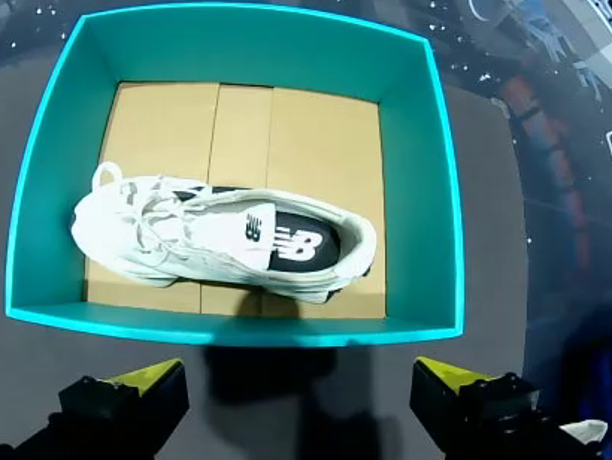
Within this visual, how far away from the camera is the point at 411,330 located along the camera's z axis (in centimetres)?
21.7

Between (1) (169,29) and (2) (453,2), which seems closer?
(1) (169,29)

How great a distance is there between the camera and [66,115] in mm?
230

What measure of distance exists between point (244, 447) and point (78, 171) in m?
0.36

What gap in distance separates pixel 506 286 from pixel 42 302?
0.58 m

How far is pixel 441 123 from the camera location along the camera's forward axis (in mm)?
262

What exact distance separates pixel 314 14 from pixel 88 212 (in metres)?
0.28

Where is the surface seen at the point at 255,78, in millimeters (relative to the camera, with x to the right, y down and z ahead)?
(-61, -189, 358)

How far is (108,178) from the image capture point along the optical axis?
31.8 centimetres

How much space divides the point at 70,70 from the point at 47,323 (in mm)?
234

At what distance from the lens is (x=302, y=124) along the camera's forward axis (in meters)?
0.38

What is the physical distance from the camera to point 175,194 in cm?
25.1

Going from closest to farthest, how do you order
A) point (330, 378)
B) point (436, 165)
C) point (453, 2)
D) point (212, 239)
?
point (212, 239)
point (436, 165)
point (330, 378)
point (453, 2)

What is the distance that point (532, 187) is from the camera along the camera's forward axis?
461mm

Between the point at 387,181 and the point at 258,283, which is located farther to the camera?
the point at 387,181

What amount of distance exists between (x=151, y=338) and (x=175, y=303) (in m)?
0.13

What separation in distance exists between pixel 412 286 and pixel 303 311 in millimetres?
119

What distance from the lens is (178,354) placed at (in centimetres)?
30.5

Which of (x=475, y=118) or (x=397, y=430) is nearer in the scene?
(x=397, y=430)

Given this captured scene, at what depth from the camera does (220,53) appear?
0.31 m

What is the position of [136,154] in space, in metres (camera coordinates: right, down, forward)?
(-0.199, -0.092, 0.330)

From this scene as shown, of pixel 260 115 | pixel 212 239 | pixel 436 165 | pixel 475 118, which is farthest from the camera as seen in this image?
pixel 475 118

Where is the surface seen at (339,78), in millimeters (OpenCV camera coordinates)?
(41, -186, 356)
